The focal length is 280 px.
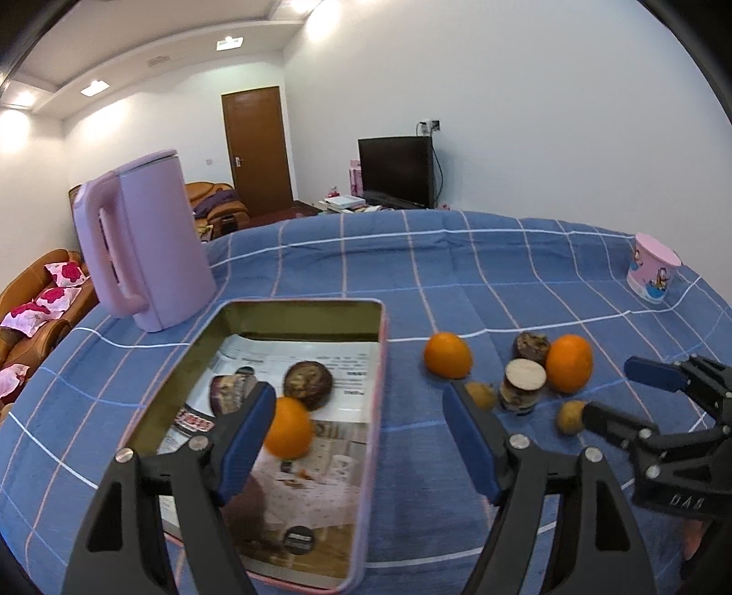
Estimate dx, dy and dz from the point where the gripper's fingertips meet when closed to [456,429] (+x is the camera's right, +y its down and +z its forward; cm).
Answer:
(3.7, 0.9, -3.7)

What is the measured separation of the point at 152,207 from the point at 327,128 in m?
2.92

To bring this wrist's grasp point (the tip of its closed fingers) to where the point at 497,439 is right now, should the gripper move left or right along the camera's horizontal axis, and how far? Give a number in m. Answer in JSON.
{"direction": "right", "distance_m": 0.043}

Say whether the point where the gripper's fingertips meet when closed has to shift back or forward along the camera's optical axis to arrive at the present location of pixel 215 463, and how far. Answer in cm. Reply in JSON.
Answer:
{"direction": "back", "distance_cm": 6.8}

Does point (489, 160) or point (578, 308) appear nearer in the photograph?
point (578, 308)

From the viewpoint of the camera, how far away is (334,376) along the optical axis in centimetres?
21.7

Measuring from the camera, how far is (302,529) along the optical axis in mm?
118

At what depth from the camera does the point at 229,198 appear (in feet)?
9.73

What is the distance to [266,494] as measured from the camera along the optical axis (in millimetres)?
137

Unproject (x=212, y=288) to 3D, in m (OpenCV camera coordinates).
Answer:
(-0.206, -0.035, 0.359)

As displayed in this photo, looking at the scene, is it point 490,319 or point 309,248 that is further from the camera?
point 309,248

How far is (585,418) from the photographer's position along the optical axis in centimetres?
11.3

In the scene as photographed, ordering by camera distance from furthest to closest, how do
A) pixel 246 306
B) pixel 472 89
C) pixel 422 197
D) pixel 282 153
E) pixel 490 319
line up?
pixel 282 153 > pixel 422 197 > pixel 472 89 > pixel 490 319 > pixel 246 306

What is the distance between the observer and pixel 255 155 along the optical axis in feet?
11.29

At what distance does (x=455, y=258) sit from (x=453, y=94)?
1.44 meters

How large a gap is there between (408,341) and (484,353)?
0.07 metres

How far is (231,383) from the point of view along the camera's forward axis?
0.17 meters

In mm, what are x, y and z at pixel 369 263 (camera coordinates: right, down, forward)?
(15, -64, 357)

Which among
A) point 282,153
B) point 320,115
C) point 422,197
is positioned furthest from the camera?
point 282,153

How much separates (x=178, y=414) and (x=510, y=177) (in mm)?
1472

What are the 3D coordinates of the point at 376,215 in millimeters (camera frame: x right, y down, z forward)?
(27, -139, 381)

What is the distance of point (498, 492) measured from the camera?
5.7 centimetres

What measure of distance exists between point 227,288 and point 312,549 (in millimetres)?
345

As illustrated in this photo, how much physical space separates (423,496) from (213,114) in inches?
175.44

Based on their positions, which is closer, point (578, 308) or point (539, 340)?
point (539, 340)

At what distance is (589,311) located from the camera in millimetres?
257

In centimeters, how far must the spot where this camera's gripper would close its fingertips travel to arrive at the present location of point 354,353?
10.5
